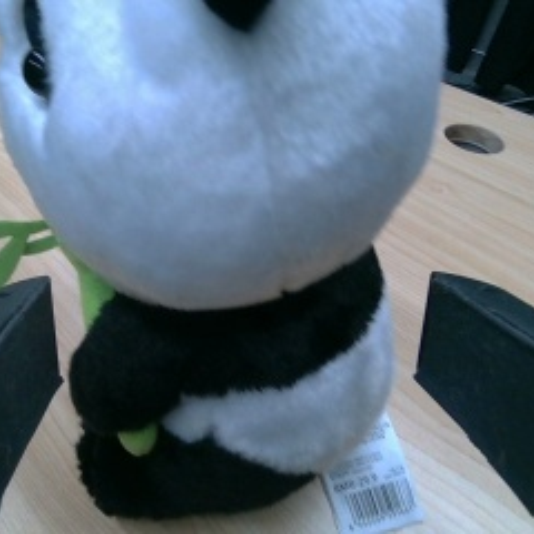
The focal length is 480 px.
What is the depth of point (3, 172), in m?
0.352
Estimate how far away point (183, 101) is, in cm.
8.7
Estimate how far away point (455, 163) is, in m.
0.385
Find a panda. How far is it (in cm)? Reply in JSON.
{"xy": [219, 134], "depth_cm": 8.8}
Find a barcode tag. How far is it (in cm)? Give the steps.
Pixel: (368, 486)
Endpoints: (328, 493), (406, 466)
Apparent span = √((406 - 328)² + (493 - 466)²) = 83 px
True span ≈ 3.5 cm
Distance from the camera = focal length × true span / apparent span = 480 × 3.5 / 83 = 20.2 cm
